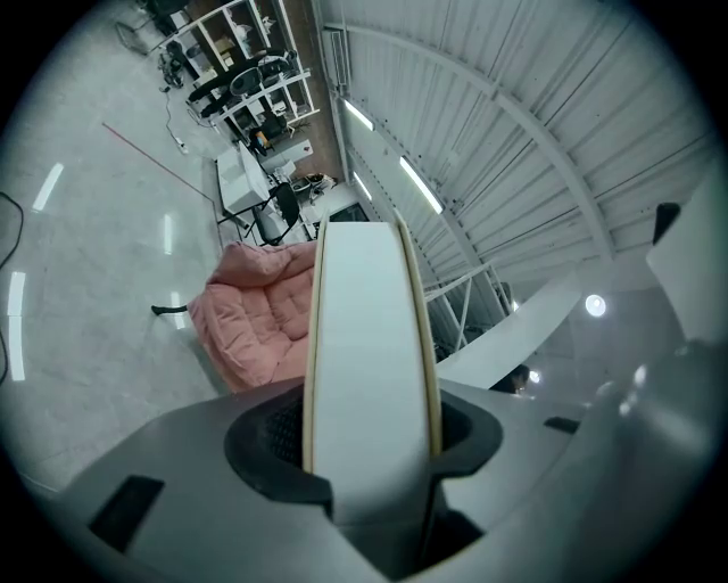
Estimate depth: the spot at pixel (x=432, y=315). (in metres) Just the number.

1.71

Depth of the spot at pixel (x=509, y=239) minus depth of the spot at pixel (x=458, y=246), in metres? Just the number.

-0.85

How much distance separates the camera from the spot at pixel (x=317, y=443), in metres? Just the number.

0.06

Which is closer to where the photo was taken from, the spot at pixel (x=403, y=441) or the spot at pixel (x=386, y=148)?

spot at pixel (x=403, y=441)

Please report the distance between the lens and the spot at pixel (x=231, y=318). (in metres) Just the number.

0.55

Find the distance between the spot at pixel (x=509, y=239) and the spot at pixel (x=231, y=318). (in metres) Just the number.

2.91

